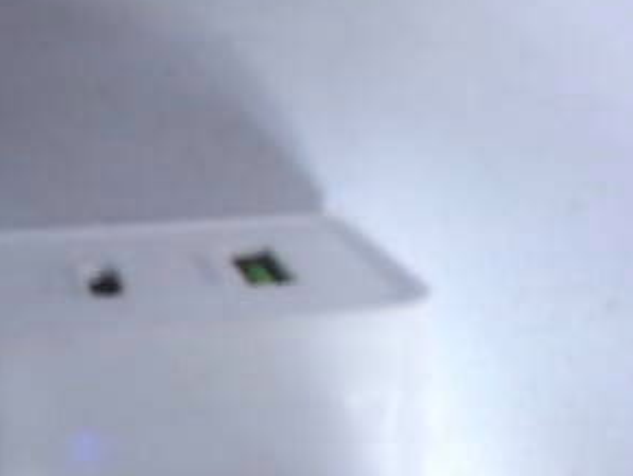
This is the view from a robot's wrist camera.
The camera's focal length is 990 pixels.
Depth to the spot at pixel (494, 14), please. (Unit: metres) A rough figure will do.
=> Roughly 0.12 m from the viewpoint.
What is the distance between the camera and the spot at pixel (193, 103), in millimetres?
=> Depth: 112 mm.
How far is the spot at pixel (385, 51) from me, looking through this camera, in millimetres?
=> Close to 116 mm.
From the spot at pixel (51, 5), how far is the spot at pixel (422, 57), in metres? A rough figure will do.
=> Roughly 0.04 m in a straight line.
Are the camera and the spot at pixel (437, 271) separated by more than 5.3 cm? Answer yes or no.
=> Yes
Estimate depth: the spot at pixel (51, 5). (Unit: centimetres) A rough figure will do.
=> Depth: 10 cm.
